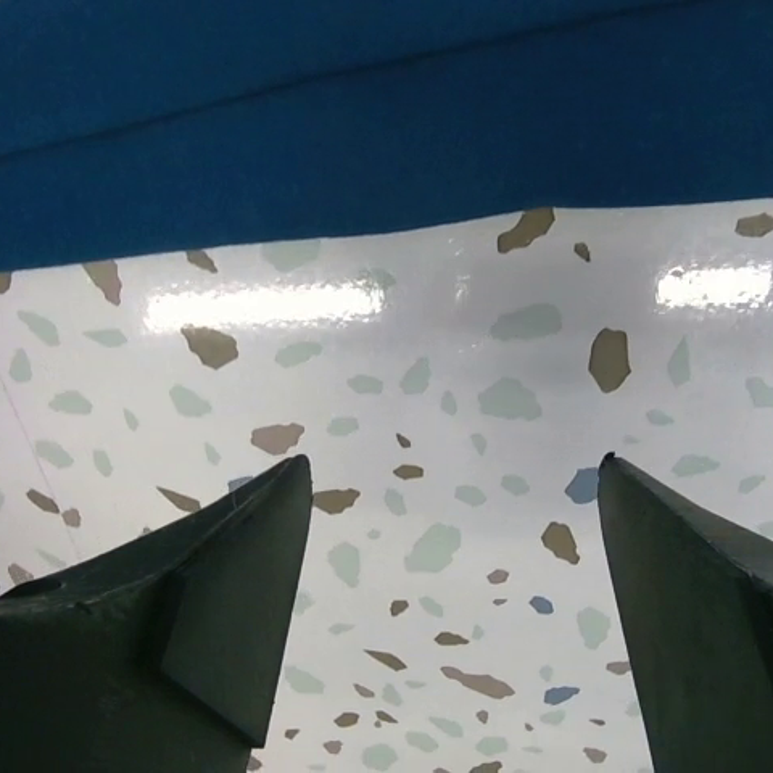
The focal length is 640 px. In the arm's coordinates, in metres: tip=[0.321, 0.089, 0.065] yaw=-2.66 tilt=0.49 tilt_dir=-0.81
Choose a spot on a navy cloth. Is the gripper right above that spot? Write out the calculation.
Navy cloth: at (111, 128)
Going straight down, the gripper lands at: (480, 384)
Gap right in the picture ≈ -0.102 m
Gap up in the picture ≈ 0.076 m
Picture right, in the arm's axes = (cos(yaw), sin(yaw)) = (cos(-2.66), sin(-2.66)) = (-0.886, -0.463)
Picture up, in the arm's axes = (-sin(yaw), cos(yaw)) = (0.463, -0.886)
Move = gap right · picture right + gap up · picture up = -0.102 · (-0.886, -0.463) + 0.076 · (0.463, -0.886) = (0.126, -0.020) m
New position = tip + move = (0.321, 0.089) + (0.126, -0.020) = (0.447, 0.069) m
Distance to move = √(0.126² + (-0.020)²) = 0.128 m
Lined up (within 0.02 m)? 0.128 ≥ 0.02, so no
